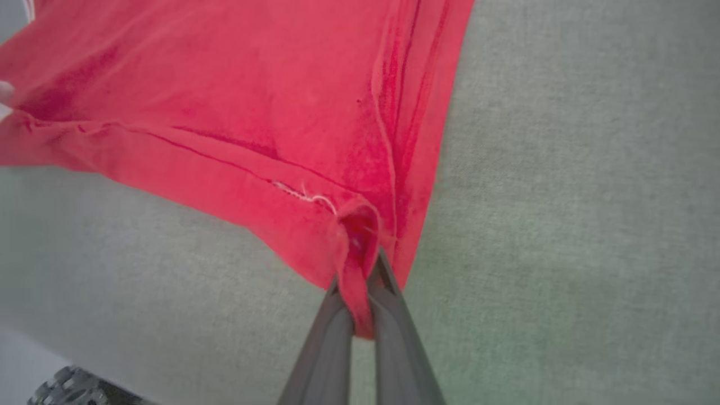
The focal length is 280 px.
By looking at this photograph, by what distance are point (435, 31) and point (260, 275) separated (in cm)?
17.5

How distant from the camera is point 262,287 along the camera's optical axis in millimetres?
165

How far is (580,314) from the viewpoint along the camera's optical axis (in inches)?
5.10

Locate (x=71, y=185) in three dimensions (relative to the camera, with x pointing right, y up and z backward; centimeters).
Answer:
(-22.7, 3.0, -20.9)

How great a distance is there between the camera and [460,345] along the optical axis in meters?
0.139

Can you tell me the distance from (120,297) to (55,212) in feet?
0.329

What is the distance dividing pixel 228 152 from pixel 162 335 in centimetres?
12.6

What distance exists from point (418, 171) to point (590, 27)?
130 millimetres

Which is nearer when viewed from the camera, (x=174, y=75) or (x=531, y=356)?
(x=531, y=356)

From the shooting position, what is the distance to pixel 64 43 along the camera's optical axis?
22.1cm

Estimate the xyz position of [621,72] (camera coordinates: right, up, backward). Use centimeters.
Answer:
(14.2, 8.2, -14.3)

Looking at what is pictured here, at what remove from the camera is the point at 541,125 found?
0.145m

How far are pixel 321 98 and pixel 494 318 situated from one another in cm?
15.6

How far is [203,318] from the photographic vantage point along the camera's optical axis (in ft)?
0.560

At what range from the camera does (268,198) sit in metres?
0.164

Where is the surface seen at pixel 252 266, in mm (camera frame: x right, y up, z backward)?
(-65, -26, -167)

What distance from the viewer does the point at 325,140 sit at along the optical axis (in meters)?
0.164

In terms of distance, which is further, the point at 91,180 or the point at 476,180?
the point at 91,180

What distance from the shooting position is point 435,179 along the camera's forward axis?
0.151m

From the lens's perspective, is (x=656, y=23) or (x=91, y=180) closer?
(x=656, y=23)

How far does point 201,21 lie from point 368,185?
0.178m
